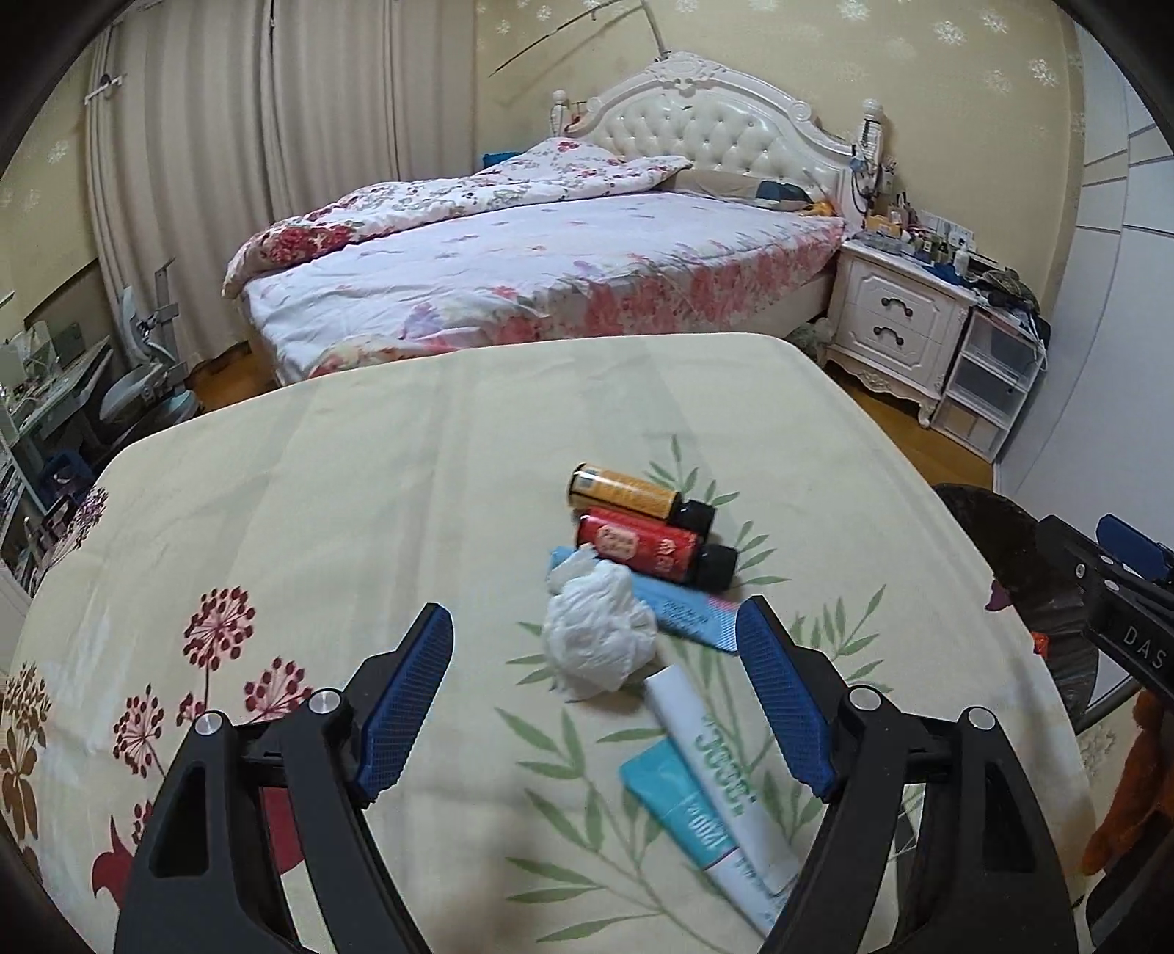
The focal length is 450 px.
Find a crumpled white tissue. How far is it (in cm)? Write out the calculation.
Pixel: (599, 635)
Edges: (557, 566), (625, 683)
Size in the image = √((625 - 557)² + (683 - 566)²) = 135 px
Physical size ≈ 4.8 cm
Distance from the camera = focal length · physical size / size in the image = 450 · 4.8 / 135 = 16.0 cm
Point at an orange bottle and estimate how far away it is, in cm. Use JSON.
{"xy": [622, 494], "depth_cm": 21.0}
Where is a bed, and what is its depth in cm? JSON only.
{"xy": [557, 287], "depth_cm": 56.0}
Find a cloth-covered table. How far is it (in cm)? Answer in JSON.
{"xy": [366, 478], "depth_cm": 24.9}
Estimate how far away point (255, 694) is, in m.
0.147
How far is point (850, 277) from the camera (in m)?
1.279
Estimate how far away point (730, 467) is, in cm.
25.4
